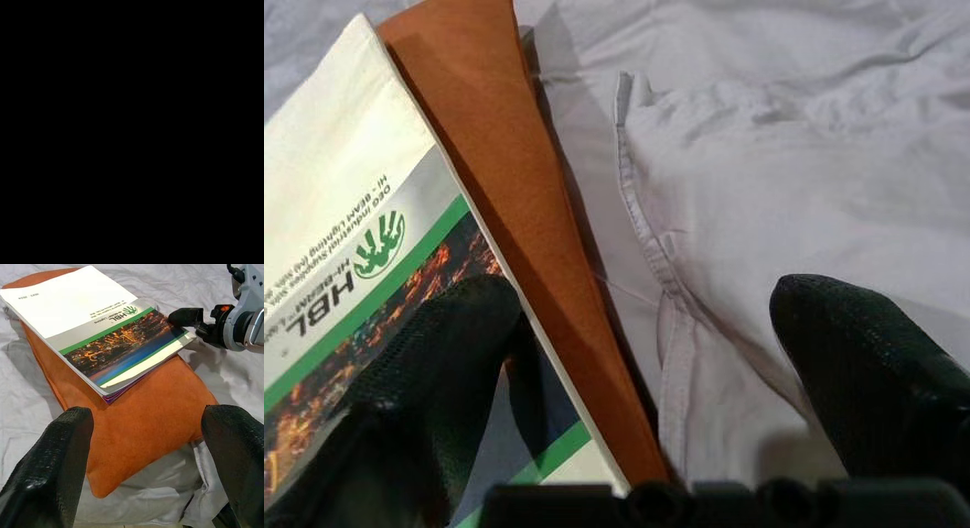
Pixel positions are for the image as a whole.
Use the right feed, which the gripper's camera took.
The grey sheet at (761, 143) has a depth from the camera of 17.4 cm.
The surface at (734, 471) has a depth from the camera of 11.5 cm.
The surface at (916, 194) has a depth from the camera of 14.1 cm.
The surface at (762, 470) has a depth from the camera of 11.2 cm.
